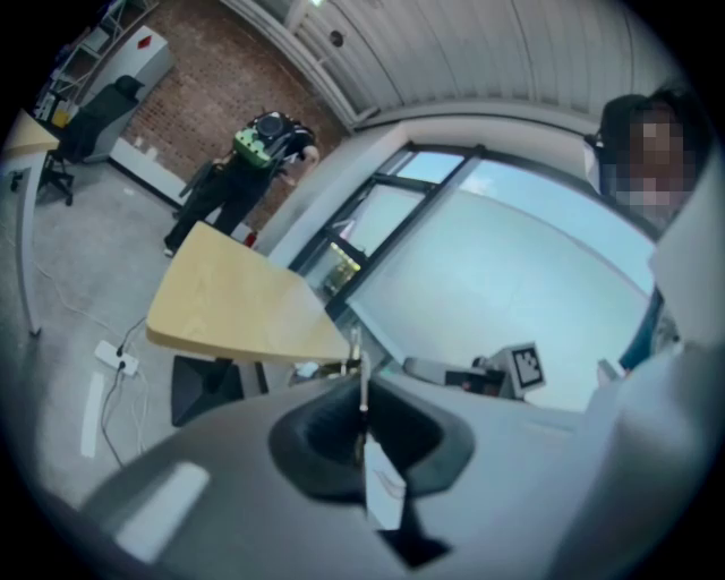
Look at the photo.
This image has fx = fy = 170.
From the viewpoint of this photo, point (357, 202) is 1.63 meters away.
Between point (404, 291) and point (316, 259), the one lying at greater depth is point (316, 259).
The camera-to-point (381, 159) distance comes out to 1.55 meters.
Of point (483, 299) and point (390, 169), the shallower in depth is point (483, 299).
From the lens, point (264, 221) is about 2.27 meters away.
